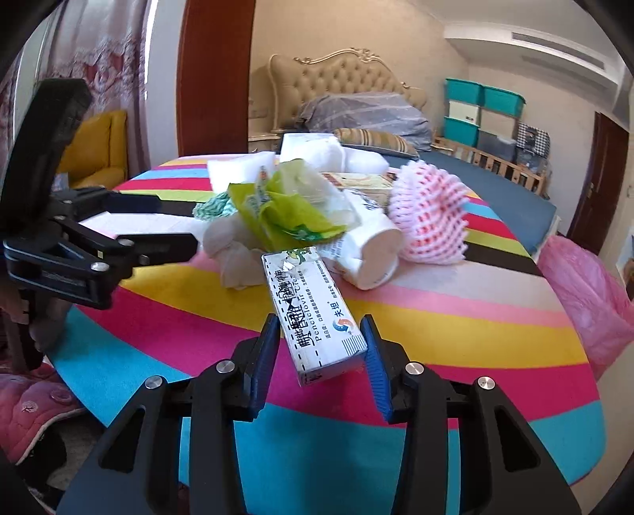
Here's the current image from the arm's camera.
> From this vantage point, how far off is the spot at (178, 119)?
65.6 centimeters.
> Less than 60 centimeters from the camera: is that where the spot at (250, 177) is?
Yes.
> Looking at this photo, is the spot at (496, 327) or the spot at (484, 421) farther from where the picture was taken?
The spot at (496, 327).
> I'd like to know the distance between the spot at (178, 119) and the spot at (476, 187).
139.6 centimeters.
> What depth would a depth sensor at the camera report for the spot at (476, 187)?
105.1 centimeters.
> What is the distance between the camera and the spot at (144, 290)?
16.4 centimeters.
